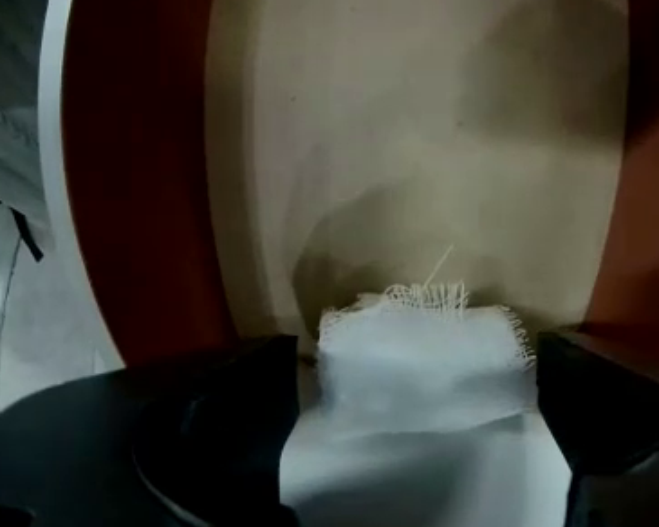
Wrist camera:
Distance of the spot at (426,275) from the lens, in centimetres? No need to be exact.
10 cm
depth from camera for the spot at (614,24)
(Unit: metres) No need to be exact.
0.04 m
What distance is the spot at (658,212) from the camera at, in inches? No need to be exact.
2 in
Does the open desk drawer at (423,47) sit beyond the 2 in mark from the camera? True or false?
True
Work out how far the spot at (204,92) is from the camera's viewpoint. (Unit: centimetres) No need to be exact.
9 cm
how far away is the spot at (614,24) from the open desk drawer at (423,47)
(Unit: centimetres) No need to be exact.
8 cm
